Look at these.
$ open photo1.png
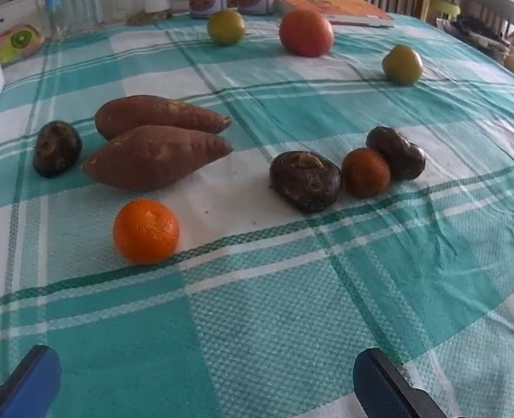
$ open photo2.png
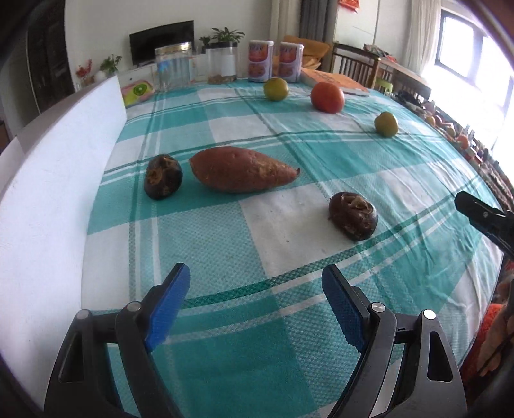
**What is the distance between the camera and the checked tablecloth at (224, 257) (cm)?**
13.9 cm

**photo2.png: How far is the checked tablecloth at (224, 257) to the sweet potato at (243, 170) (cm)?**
6.9 cm

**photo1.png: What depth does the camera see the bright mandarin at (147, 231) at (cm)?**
16.7 cm

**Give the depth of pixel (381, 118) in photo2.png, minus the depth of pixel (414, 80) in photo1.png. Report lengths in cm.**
-10.2 cm

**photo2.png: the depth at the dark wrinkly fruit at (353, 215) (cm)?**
14.2 cm

